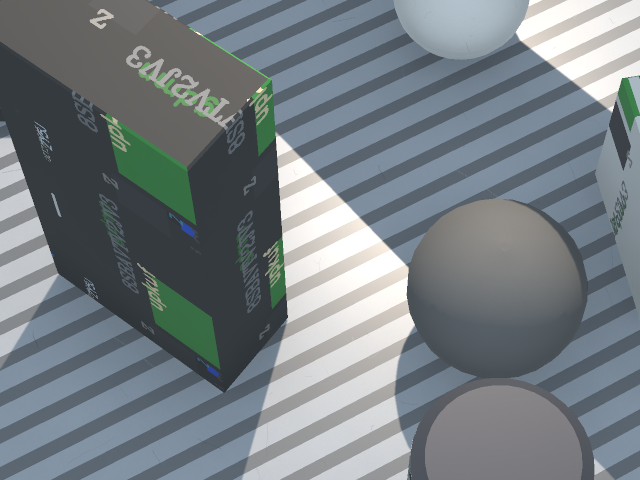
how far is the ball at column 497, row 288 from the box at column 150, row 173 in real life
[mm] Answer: 142
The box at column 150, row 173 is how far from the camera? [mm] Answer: 484
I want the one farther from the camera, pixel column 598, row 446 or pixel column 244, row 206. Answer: pixel column 598, row 446
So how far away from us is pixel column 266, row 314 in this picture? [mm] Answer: 601
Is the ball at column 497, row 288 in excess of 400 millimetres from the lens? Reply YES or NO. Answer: YES.
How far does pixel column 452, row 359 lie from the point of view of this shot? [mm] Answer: 583
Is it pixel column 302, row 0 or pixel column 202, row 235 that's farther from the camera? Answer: pixel column 302, row 0
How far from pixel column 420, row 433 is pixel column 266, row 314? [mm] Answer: 148
